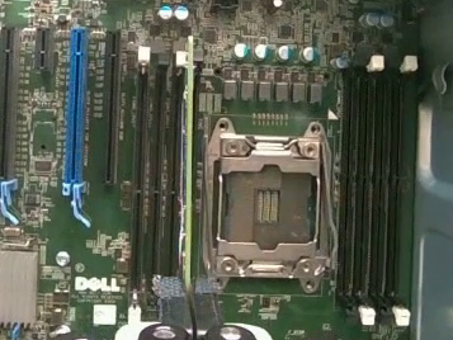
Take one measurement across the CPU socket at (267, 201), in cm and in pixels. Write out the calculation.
True span ≈ 8.5 cm
Edge pixels: (263, 277), (271, 136)
Span in pixels = √((271 - 263)² + (277 - 136)²) = 141 px
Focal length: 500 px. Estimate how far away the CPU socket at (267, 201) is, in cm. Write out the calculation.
Distance from the camera = focal length × true span / span in pixels = 500 × 8.5 / 141 = 30.1 cm
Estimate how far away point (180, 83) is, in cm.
30.1
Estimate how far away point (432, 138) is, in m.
0.301
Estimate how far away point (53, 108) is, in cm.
30.3
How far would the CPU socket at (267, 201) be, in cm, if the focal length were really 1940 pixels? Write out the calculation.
Distance from the camera = focal length × true span / span in pixels = 1940 × 8.5 / 141 = 117.0 cm
